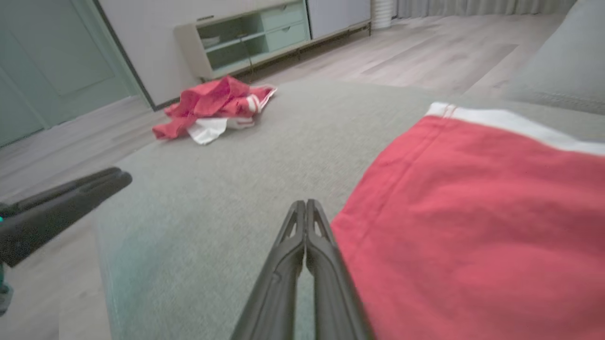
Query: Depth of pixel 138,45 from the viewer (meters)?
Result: approximately 1.624 meters
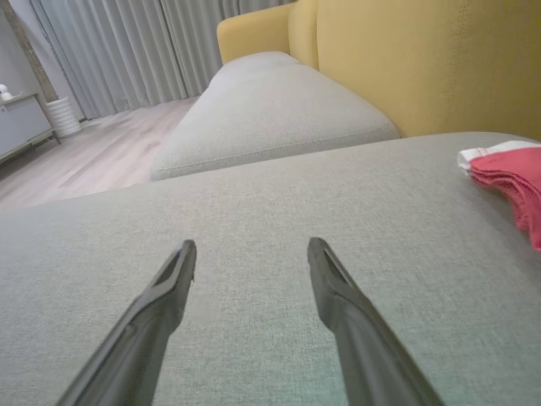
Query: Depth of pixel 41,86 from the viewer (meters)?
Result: approximately 2.724 meters
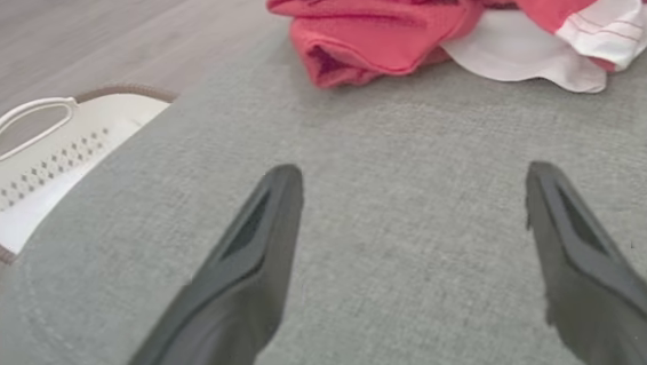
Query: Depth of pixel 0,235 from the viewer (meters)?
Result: approximately 0.610 meters
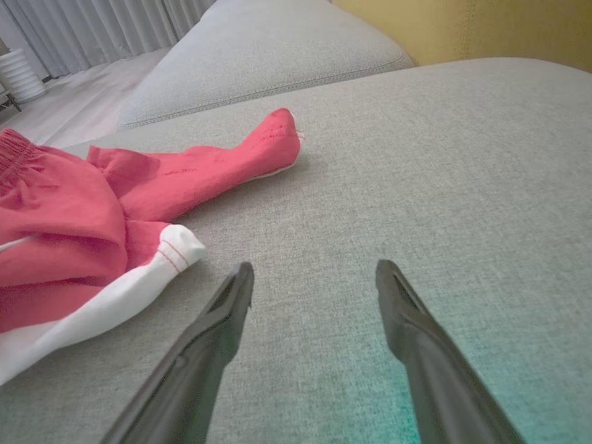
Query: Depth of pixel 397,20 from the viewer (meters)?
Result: approximately 0.605 meters
